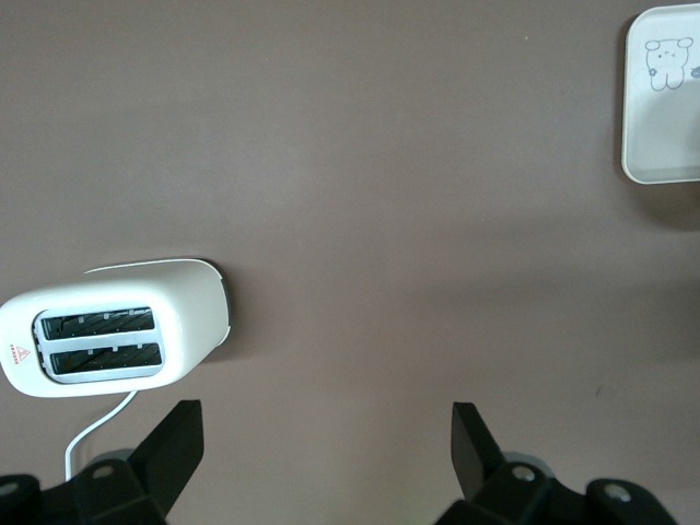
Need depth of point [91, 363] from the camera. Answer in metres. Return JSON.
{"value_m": 0.516}
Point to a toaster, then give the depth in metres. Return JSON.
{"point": [111, 327], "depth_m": 0.500}
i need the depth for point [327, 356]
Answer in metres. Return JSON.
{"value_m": 0.625}
